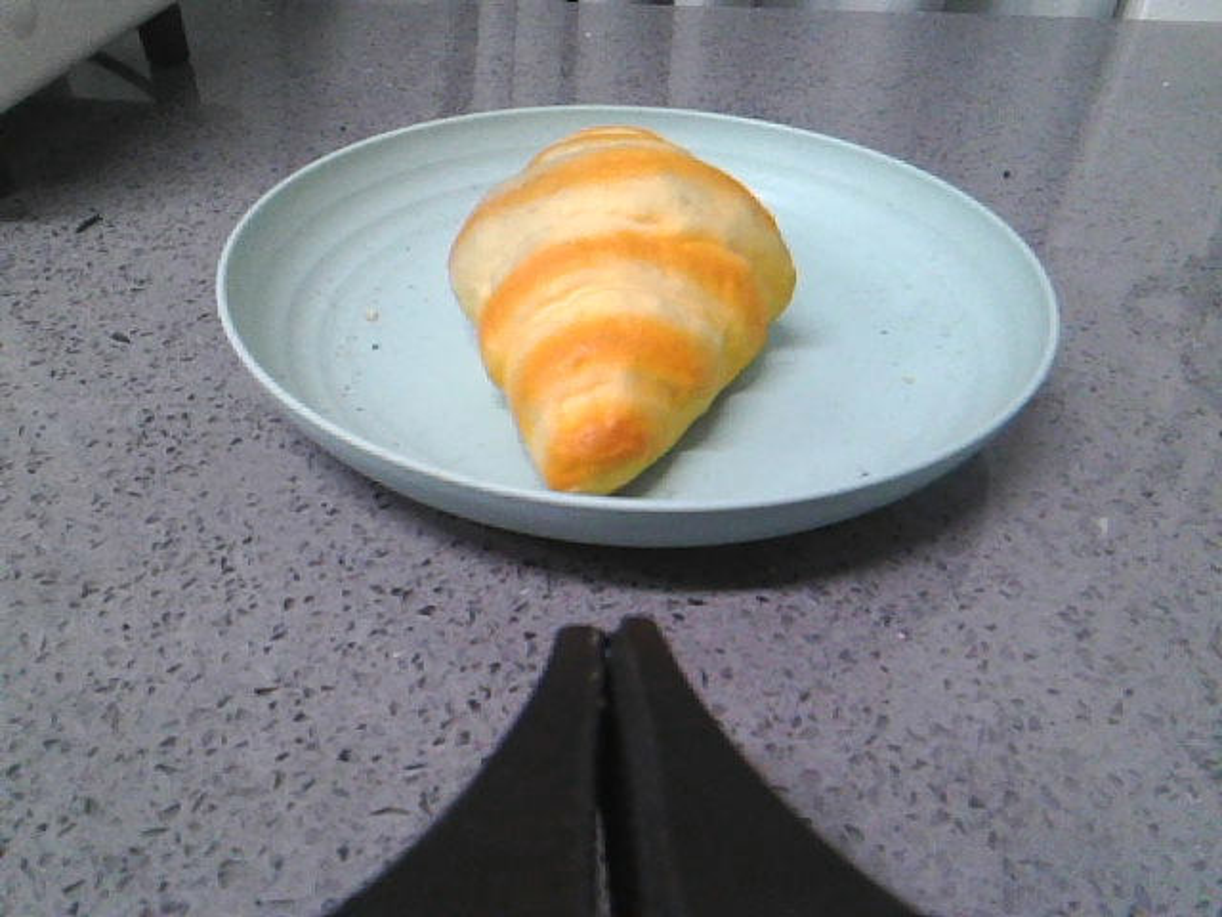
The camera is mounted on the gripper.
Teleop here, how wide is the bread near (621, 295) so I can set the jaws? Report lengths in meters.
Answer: Just about 0.074 m.
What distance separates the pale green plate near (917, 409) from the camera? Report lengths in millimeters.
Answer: Looks like 222 mm.
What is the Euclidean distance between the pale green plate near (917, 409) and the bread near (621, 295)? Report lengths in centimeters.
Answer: Just about 7.8 cm.
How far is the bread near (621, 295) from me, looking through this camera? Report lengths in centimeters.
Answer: The camera is 19.6 cm from the bread near (621, 295).
